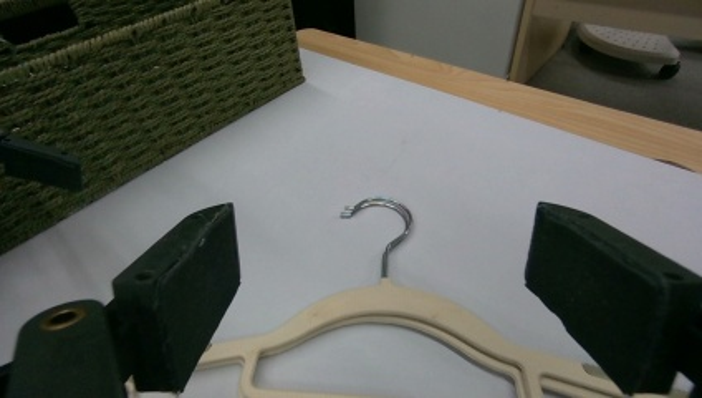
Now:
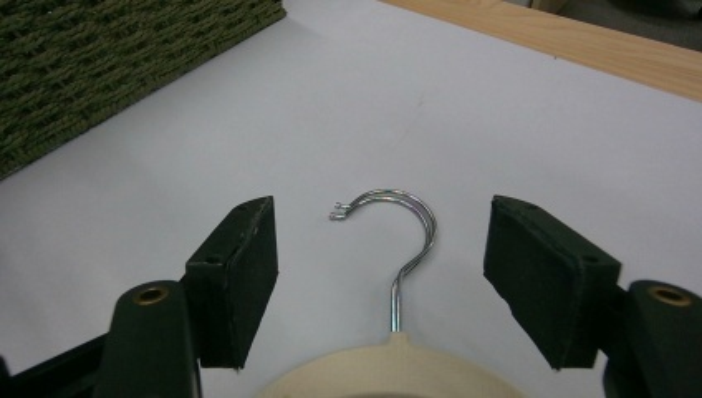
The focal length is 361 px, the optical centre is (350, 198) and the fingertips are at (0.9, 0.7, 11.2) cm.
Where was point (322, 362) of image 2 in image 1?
[331, 298]
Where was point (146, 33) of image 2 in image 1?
[209, 96]
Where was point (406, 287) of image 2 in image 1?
[392, 257]
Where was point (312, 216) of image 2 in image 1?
[327, 216]
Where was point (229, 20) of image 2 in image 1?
[265, 85]
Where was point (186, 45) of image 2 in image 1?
[234, 103]
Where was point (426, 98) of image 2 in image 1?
[407, 139]
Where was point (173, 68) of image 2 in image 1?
[223, 119]
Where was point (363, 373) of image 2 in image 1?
[362, 301]
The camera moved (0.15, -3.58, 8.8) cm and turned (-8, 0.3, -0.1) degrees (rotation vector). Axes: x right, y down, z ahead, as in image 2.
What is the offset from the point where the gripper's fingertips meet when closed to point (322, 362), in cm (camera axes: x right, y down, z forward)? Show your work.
Match in image 1: (331, 298)
Lens distortion: small
Without the rotation = (331, 298) rotated by (8, -0.3, 0.1) degrees = (330, 245)
Disparity in y = 245 - 362 = -117 px
Pixels from centre = 245 - 198 = 47 px
Depth = (focal length · move down - pixels from centre · move ahead) / disparity = (361 · (-3.58) - 47 · 8.8) / (-117) = (-1292.38 - 413.6) / (-117) = -1705.98 / (-117) = 14.6 cm
Right of the camera = (x - centre x) · depth / focal length = (322 - 350) · 14.6 / 361 = -1.1 cm
Down from the camera = (y - centre y) · depth / focal length = (362 - 198) · 14.6 / 361 = 6.6 cm
Offset = (right, down, depth) - fingertips = (-1.1, 6.6, 14.6) - (0.9, 0.7, 11.2) = (-2.0, 5.9, 3.4) cm
Between the fingers? no
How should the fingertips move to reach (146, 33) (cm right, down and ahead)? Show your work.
Match in image 1: (209, 96)
Lens distortion: small
Without the rotation = (209, 96) rotated by (8, -0.3, 0.1) degrees = (200, 38)
Disparity in x = 200 - 146 = 54 px
Pixels from centre = 200 - 350 = -150 px
Depth = (focal length · move right - pixels from centre · move ahead) / disparity = (361 · 0.15 - (-150) · 8.8) / 54 = (54.15 - (-1320)) / 54 = 1374.15 / 54 = 25.4 cm
Right of the camera ≈ -14.5 cm
Down from the camera ≈ -11.7 cm
Offset = (right, down, depth) - fingertips = (-14.5, -11.7, 25.4) - (0.9, 0.7, 11.2) = (-15.4, -12.4, 14.2) cm
Between the fingers? no
